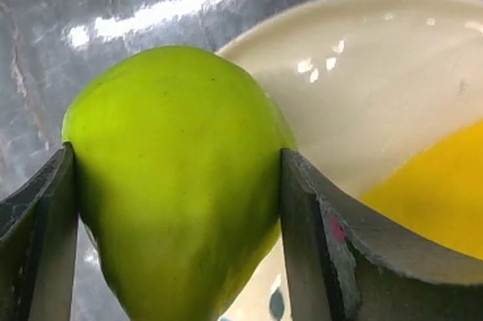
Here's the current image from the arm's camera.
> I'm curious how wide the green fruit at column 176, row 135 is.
approximately 64 mm
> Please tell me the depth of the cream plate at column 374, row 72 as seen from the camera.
approximately 193 mm
